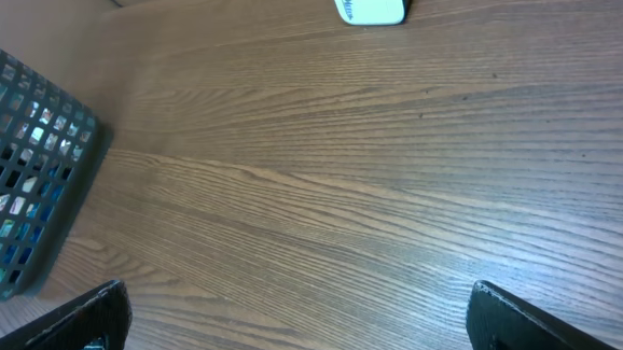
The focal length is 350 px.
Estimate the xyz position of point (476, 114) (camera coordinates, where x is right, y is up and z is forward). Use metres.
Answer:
(0.162, 0.059, 0.349)

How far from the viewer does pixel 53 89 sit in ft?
1.759

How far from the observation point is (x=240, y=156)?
0.474 m

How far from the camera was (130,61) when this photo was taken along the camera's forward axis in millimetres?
729

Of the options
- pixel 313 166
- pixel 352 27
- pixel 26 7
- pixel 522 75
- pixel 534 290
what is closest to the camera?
pixel 534 290

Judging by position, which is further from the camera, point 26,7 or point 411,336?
point 26,7

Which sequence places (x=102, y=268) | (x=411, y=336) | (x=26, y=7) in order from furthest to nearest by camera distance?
(x=26, y=7)
(x=102, y=268)
(x=411, y=336)

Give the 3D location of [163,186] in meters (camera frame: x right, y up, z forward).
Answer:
(-0.227, -0.018, 0.525)

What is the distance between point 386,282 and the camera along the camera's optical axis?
329 millimetres

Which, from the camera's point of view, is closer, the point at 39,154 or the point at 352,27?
the point at 352,27

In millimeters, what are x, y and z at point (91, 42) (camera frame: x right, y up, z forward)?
(-576, 346, 877)

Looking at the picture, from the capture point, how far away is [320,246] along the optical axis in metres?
0.372

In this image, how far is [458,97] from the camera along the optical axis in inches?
14.34

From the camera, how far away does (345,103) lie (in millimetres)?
427

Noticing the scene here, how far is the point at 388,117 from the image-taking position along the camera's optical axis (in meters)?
0.393

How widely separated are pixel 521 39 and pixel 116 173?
2.021ft

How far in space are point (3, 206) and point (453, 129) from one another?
0.633 meters

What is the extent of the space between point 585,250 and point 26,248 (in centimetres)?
72.8

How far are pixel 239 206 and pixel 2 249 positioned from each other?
1.309ft

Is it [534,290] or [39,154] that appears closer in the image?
[534,290]

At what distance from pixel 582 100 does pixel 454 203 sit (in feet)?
0.458

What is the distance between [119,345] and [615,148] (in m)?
0.362

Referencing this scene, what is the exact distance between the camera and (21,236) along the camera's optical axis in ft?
1.753
